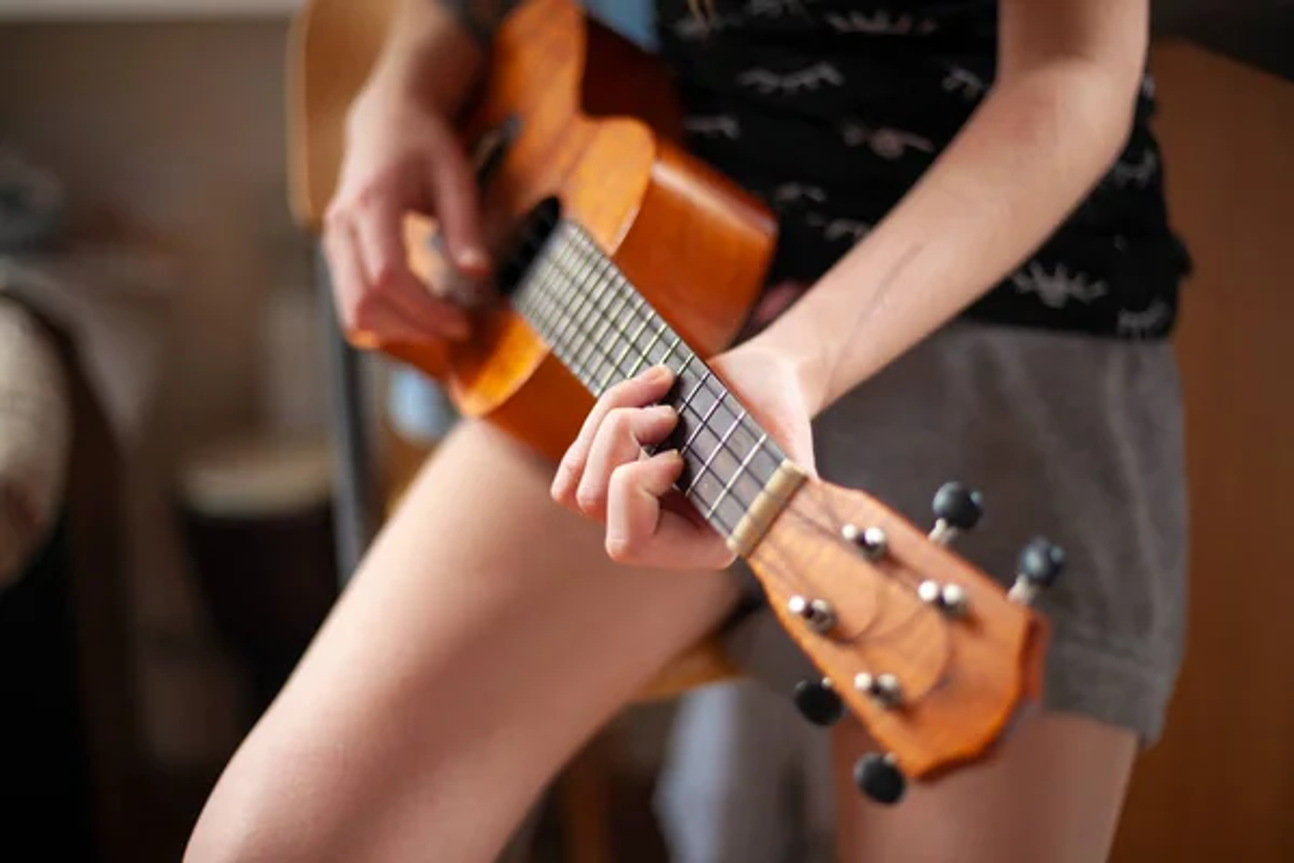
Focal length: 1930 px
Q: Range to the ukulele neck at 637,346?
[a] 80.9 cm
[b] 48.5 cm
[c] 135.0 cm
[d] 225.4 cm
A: [a] 80.9 cm
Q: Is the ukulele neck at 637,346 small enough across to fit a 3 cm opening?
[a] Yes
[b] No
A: [b] No
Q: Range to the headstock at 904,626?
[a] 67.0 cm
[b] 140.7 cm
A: [a] 67.0 cm
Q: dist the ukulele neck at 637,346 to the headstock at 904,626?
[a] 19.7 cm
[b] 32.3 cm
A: [a] 19.7 cm
